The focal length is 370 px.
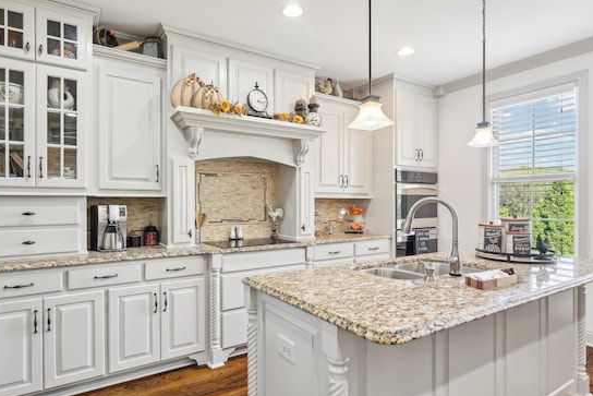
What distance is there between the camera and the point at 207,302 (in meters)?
2.94

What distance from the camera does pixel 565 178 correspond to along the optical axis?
3588 mm

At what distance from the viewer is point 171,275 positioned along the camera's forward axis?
278cm

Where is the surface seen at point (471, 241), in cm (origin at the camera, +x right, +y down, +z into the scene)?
(201, 50, 431)

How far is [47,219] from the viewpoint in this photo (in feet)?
8.20

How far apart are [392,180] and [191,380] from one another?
2865 millimetres

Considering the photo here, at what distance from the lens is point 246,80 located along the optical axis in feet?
11.2

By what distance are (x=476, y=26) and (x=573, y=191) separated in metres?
1.80

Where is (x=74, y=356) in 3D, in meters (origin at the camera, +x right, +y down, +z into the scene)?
(-1.49, 1.06, 2.40)

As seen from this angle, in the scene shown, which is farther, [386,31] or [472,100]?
[472,100]

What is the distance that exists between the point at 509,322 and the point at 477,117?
2945mm

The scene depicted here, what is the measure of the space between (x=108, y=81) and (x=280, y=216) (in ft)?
6.56

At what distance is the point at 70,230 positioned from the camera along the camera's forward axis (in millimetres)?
2573

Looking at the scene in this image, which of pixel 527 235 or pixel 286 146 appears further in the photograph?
pixel 286 146

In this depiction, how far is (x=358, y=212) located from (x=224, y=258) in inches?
81.3

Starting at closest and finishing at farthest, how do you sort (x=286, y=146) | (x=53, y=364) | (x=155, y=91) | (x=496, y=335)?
(x=496, y=335) < (x=53, y=364) < (x=155, y=91) < (x=286, y=146)

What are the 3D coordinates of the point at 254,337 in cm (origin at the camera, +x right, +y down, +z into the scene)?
(-21, 70, 184)

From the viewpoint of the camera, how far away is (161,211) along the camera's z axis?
3168 mm

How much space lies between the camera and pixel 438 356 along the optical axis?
1565 millimetres

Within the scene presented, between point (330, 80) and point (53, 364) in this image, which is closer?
point (53, 364)

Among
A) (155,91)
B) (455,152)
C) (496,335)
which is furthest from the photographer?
(455,152)

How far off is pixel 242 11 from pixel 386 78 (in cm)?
204

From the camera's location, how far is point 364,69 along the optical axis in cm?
404
